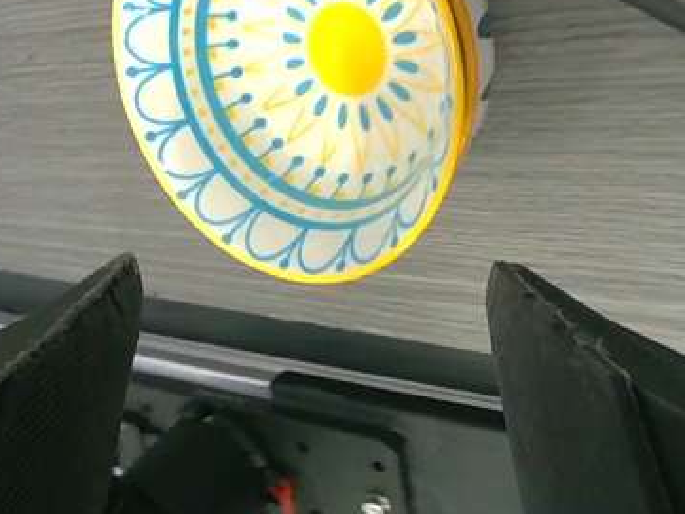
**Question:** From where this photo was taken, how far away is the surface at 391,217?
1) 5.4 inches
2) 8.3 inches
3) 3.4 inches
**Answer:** 2

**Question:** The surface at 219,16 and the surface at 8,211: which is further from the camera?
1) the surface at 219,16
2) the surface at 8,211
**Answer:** 2

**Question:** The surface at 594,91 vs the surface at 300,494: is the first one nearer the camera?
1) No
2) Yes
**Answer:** 2

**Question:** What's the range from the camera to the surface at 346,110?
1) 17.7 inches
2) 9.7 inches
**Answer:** 2

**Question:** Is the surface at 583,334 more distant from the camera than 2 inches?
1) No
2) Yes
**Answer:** 2

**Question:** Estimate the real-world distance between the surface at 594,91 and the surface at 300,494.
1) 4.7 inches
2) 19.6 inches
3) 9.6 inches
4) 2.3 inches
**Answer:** 3

